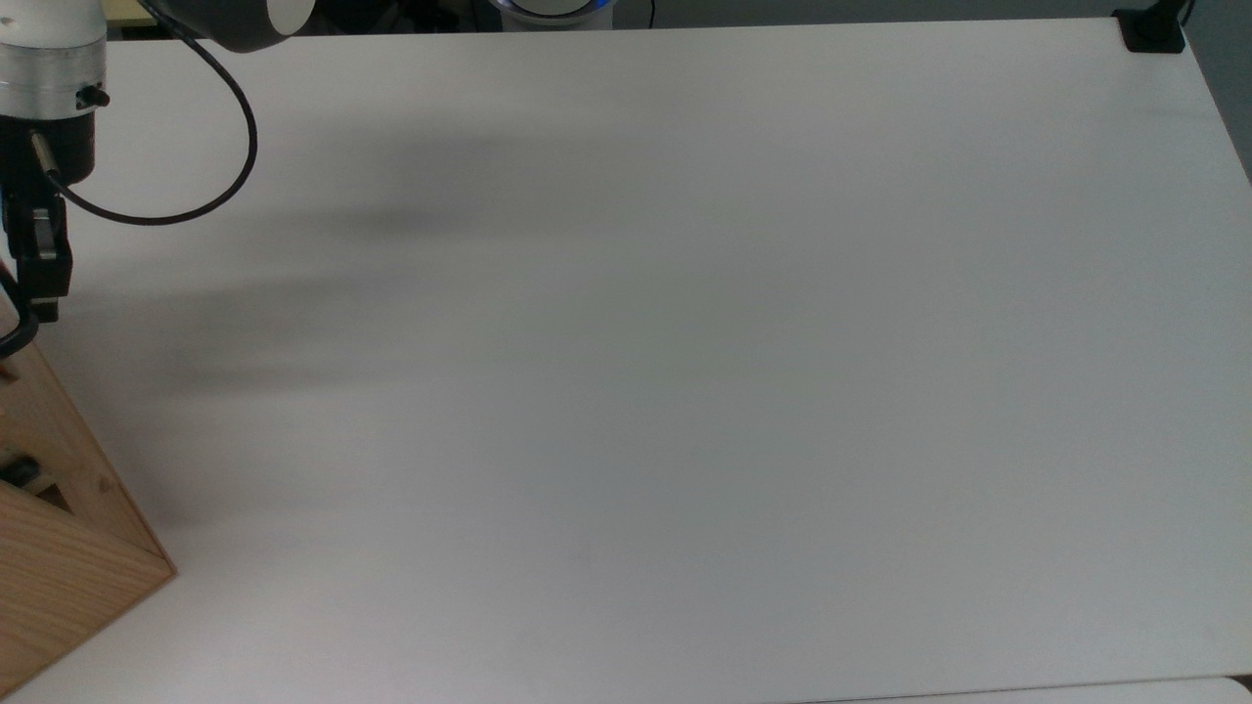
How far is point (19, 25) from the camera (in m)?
0.495
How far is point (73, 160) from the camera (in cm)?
57.2
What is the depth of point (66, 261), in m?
0.580
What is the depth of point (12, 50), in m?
0.500
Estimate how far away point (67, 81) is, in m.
0.528
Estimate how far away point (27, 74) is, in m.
0.512
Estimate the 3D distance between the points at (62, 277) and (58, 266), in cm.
2.0
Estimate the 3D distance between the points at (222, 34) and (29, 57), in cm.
10.6
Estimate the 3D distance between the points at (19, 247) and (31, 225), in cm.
3.9
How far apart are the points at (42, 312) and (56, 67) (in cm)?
20.6
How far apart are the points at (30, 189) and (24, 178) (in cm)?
0.8
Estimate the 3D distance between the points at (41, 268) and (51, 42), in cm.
15.1
